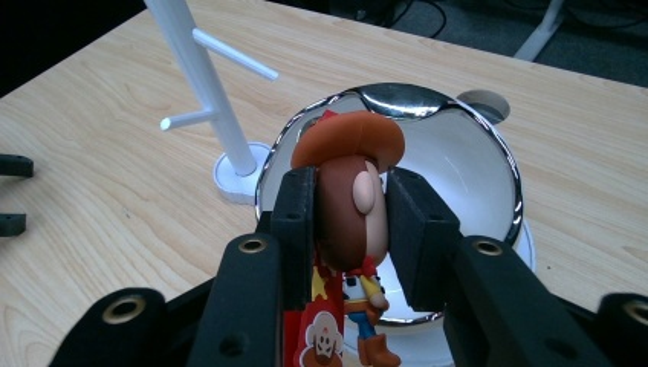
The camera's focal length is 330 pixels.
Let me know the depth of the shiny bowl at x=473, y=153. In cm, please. 17.7cm.
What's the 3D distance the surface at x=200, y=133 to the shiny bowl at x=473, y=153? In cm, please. 26.9cm.
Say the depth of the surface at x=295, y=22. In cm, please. 44.9cm.
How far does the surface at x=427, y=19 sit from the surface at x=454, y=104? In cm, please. 165.1cm.
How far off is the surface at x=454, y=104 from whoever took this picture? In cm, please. 15.8cm.
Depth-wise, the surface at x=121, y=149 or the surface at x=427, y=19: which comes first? The surface at x=121, y=149.
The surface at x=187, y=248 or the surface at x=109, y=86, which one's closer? The surface at x=187, y=248.
